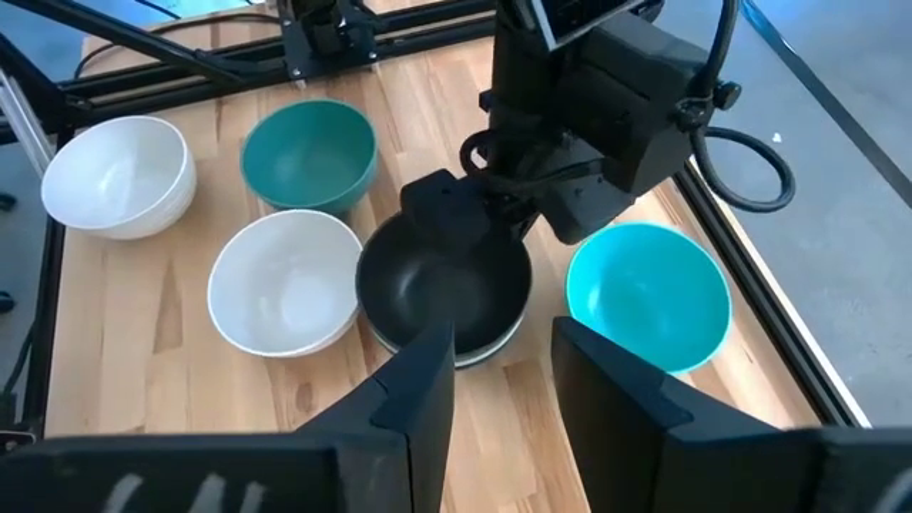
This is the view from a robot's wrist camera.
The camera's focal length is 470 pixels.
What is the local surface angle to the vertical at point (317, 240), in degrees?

33 degrees

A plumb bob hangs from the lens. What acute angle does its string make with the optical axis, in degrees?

26 degrees

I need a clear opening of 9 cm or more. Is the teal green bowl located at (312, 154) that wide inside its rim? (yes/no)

yes

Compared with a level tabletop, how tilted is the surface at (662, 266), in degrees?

56 degrees

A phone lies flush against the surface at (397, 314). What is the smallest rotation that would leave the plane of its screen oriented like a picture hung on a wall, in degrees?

46 degrees

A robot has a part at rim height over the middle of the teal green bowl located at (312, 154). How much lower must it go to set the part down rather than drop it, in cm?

6 cm

